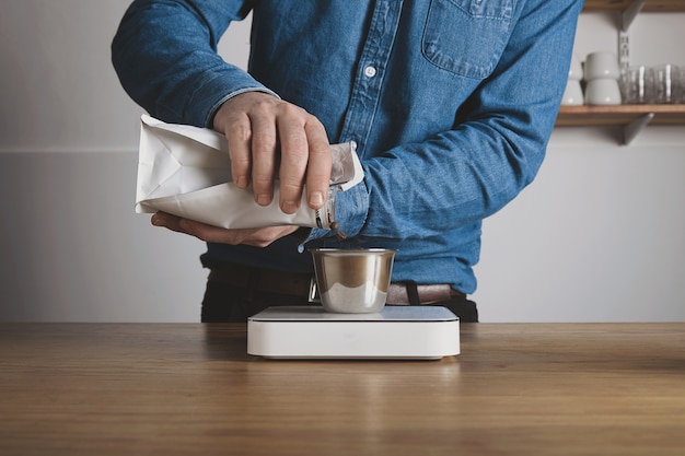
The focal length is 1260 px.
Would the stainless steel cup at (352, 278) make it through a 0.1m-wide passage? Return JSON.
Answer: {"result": true}
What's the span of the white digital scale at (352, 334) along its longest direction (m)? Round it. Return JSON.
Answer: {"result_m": 0.17}
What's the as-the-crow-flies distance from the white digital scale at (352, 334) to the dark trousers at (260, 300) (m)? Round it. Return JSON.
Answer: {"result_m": 0.36}
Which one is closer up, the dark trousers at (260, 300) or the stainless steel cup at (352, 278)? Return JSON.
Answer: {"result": "stainless steel cup"}
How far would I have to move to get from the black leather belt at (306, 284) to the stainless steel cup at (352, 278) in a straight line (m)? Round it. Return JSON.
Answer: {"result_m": 0.28}
